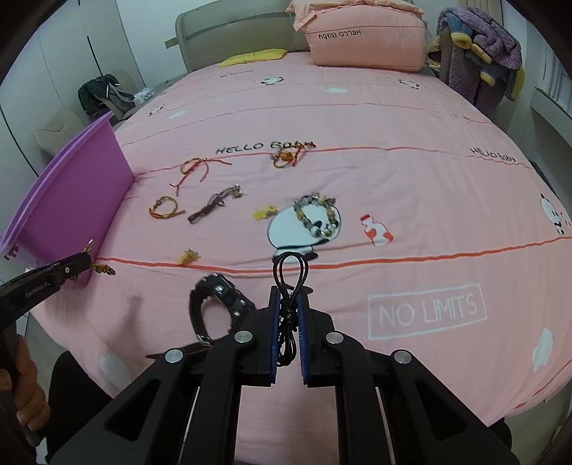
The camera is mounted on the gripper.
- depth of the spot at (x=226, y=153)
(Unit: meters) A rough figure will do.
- Roughly 0.41 m
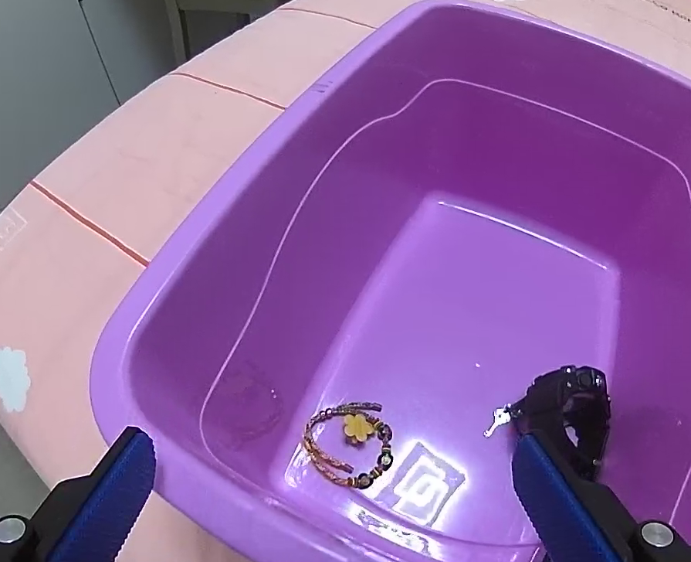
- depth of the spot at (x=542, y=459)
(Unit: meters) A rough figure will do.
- Roughly 0.09 m
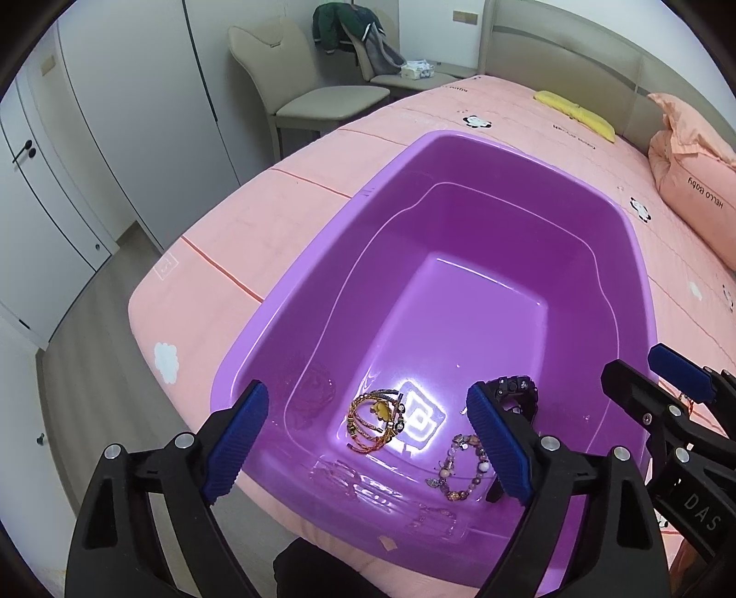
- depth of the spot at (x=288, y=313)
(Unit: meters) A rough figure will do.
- Roughly 0.15 m
